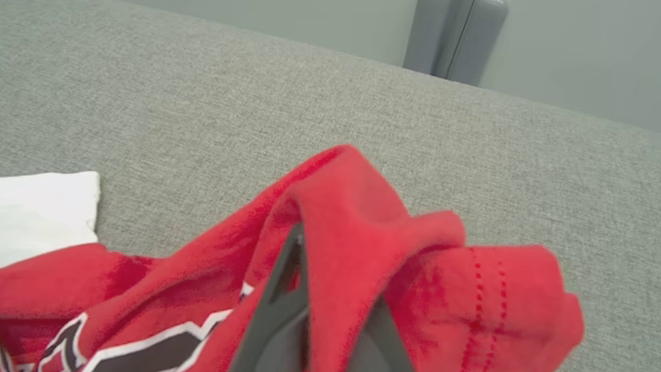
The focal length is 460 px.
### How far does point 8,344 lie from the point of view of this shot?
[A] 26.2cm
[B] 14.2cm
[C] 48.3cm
B

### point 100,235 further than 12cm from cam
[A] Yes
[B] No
A

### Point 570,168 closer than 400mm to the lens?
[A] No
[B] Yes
B

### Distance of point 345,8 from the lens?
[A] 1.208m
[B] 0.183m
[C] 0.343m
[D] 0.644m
D

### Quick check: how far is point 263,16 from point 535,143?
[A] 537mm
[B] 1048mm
A

